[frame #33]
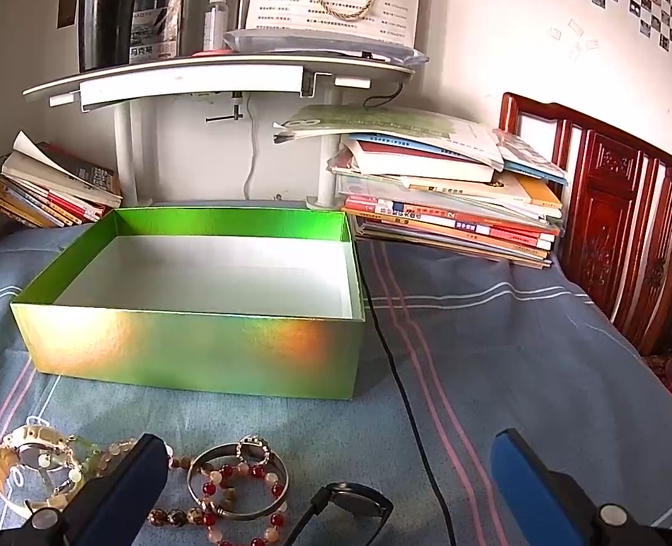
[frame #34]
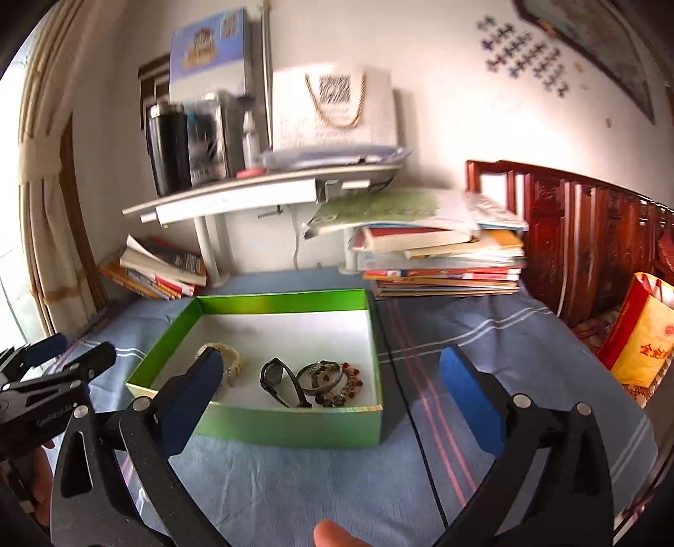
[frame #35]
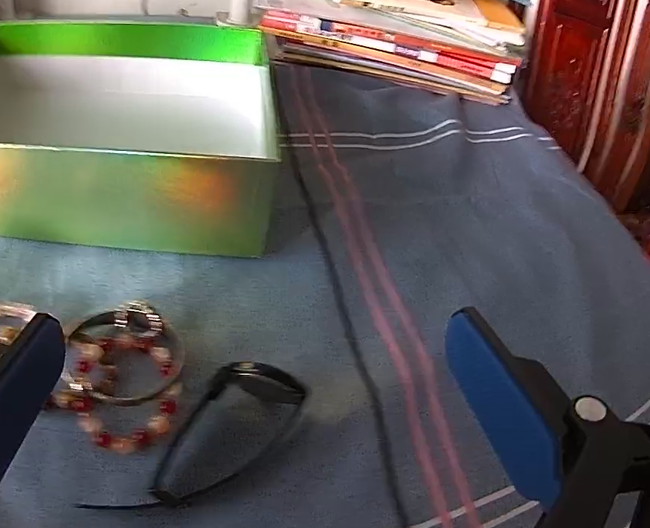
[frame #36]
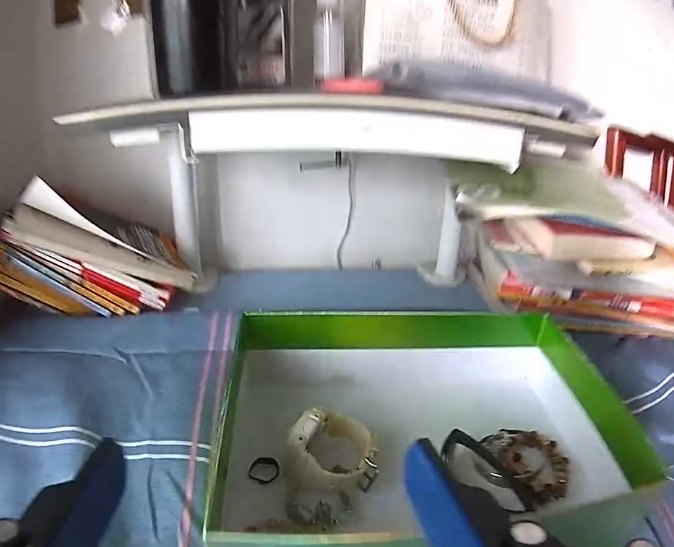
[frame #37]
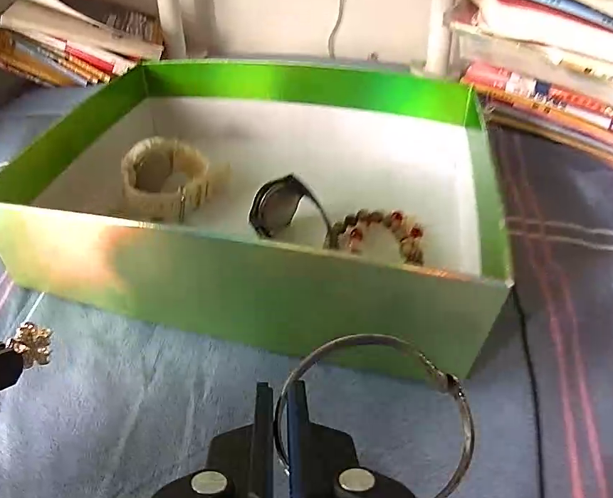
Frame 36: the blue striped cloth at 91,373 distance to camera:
0.37 meters
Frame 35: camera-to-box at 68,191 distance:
0.22 meters
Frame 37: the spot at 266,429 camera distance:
0.09 meters
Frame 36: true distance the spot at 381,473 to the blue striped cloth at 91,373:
0.28 meters
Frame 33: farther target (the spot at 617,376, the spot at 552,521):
the spot at 617,376
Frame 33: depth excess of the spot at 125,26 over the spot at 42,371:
0.09 meters
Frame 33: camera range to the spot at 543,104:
0.65 meters
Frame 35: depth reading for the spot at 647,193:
1.06 meters
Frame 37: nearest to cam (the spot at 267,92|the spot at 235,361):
the spot at 235,361
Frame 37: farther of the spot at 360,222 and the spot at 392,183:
the spot at 392,183
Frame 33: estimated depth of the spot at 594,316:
0.42 meters
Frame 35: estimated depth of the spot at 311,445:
0.21 meters
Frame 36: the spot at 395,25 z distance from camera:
0.43 meters
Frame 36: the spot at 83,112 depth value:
0.28 meters
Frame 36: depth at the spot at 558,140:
0.34 meters
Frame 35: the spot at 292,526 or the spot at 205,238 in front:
the spot at 292,526
